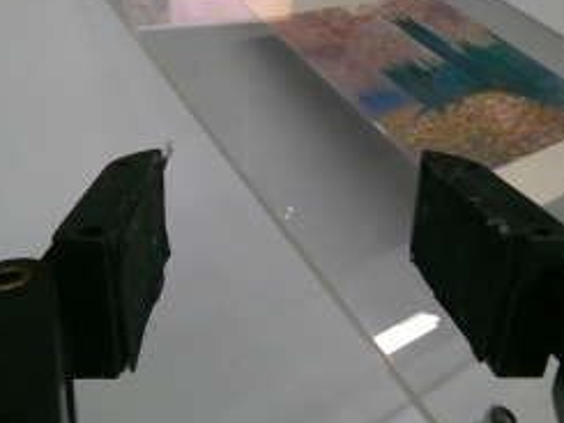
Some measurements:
[request] Is pixel (95,143) further away from the camera than pixel (118,267)?
[reply] Yes
[request] Compute the norm of the vector from pixel (526,129) to pixel (413,378). In meters, please.
[reply] Best guess: 0.123 m.
[request] Say the depth of pixel (1,212). In meters, please.
[reply] Estimated at 0.196 m.
[request] What's the distance between pixel (477,122) and pixel (537,95)? In meters, please.
[reply] I'd say 0.051 m.
[request] Guess how far pixel (413,378) is from the lens. In meters, please.
[reply] 0.209 m.
[request] Between pixel (95,143) and pixel (1,212), what's the distance? In meters, please.
[reply] I'd say 0.051 m.
